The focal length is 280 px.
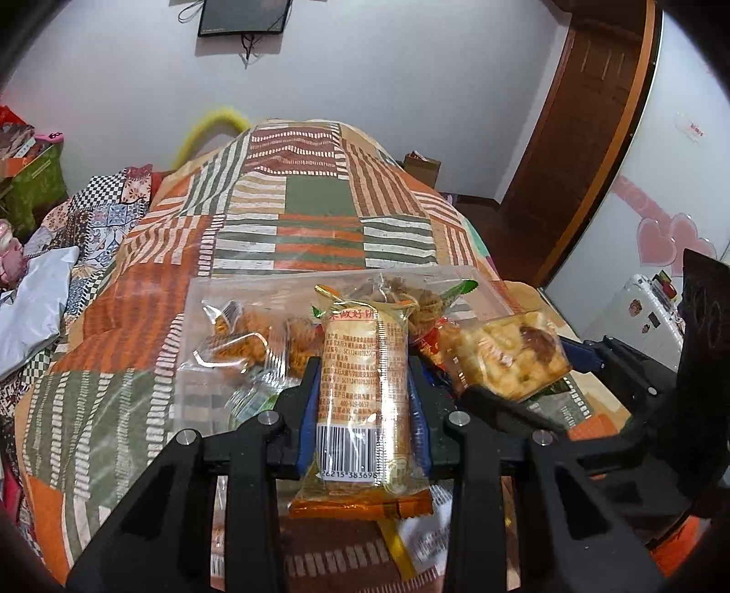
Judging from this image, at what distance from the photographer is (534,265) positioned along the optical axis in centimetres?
181.3

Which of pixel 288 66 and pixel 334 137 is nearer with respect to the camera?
pixel 334 137

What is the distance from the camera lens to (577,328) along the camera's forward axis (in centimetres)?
109.7

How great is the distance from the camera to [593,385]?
0.888 feet

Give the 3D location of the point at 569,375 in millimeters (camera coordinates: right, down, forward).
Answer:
(254, 101, 271)

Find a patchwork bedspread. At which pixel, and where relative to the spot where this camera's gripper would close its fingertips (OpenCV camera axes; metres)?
(315, 214), offset (-0.074, -0.153, 0.265)

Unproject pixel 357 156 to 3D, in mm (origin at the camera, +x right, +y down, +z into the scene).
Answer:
(-17, -295, 549)

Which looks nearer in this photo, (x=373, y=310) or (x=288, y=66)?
(x=373, y=310)

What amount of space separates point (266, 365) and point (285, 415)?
0.05m

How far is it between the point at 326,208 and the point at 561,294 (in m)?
1.33

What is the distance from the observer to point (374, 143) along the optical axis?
2.312 feet

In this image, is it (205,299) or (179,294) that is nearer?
(205,299)

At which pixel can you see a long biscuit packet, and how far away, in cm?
(362, 392), 9.7 cm

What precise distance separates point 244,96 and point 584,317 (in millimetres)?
1968

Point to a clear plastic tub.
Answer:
(200,329)

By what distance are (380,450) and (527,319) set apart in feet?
0.37

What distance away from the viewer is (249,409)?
4.53 inches

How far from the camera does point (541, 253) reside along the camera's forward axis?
1.77m

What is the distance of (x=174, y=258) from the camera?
0.28 metres

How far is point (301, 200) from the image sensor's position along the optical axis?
1.350ft
